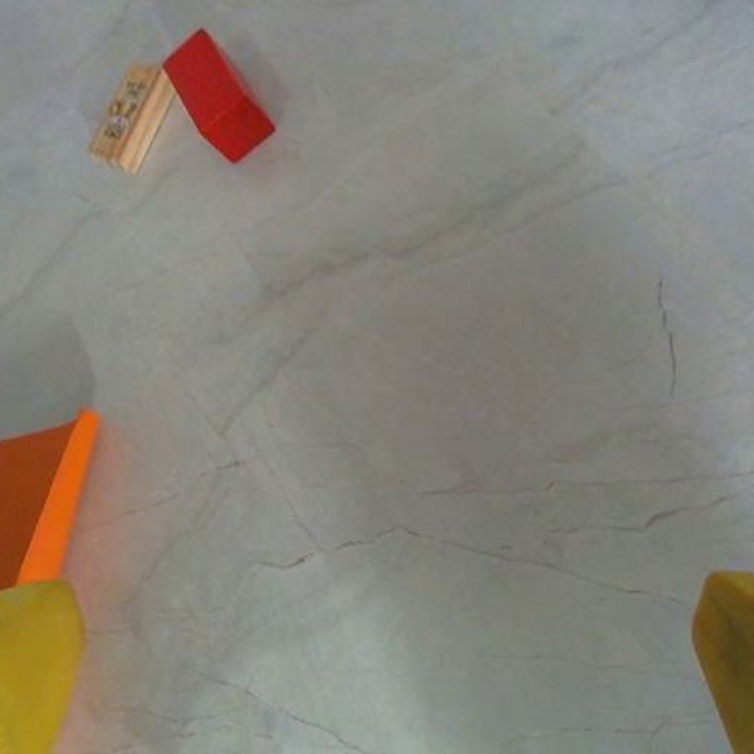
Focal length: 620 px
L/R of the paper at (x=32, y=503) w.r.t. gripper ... Left
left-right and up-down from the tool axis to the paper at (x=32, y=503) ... 0.166 m left, then 0.110 m down
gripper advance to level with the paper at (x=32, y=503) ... 0.167 m
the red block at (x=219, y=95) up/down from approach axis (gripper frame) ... 0.065 m up
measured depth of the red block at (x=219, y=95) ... 0.300 m
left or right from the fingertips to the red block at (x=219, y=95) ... Left
